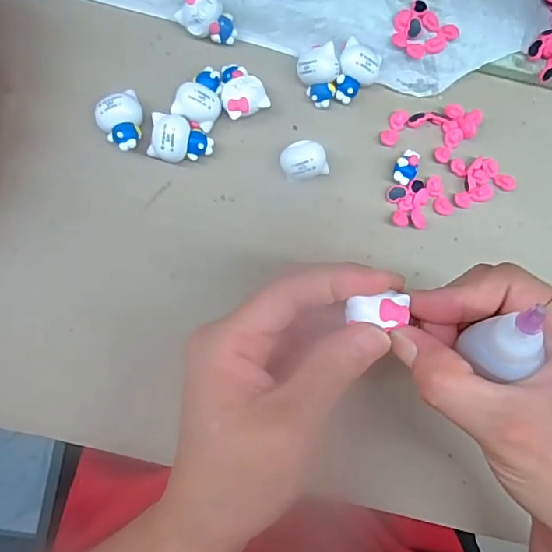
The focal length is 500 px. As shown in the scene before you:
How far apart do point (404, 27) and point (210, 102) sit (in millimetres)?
125

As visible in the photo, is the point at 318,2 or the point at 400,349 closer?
the point at 400,349

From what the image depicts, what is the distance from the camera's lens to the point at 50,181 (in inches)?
11.47

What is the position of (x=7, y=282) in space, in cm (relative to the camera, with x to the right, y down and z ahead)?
(-14.8, 0.3, 28.3)

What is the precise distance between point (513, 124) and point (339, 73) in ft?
0.38

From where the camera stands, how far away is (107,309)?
28.6cm

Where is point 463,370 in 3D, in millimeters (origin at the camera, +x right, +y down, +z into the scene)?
(68, 34, 179)

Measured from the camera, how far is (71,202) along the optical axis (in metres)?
0.29

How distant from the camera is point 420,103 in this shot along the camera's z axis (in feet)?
0.99

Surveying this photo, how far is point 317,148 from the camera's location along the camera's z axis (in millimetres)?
280

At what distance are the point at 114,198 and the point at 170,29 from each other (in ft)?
0.36

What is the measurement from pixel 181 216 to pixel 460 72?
0.630 ft

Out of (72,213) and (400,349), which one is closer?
(400,349)

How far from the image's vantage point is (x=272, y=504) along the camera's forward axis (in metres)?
0.18

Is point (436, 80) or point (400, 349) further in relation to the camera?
point (436, 80)

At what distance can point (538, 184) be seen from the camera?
0.977 ft

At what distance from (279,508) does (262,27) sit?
26.2cm

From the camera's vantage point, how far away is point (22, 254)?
0.28 metres

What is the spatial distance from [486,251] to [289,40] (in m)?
0.18

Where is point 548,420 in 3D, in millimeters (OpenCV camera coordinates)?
(94, 50, 170)

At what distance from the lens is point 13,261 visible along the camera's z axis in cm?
28.4
